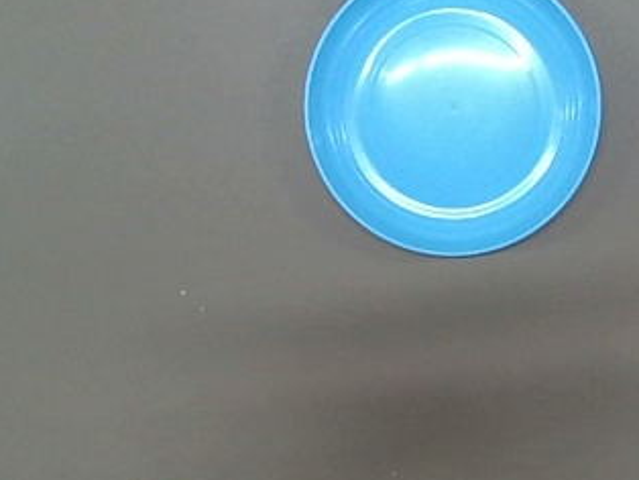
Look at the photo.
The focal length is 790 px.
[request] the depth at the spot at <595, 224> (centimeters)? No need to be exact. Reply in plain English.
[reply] In camera coordinates, the spot at <595, 224> has a depth of 53 centimeters.
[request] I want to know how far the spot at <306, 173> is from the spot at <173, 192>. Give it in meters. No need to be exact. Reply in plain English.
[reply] A string stretched from the spot at <306, 173> to the spot at <173, 192> would measure 0.10 meters.
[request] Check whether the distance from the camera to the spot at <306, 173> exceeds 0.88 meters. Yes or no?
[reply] no
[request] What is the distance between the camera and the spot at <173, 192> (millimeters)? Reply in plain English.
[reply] The distance from the camera to the spot at <173, 192> is 583 millimeters.
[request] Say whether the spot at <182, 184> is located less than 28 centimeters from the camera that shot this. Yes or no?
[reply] no
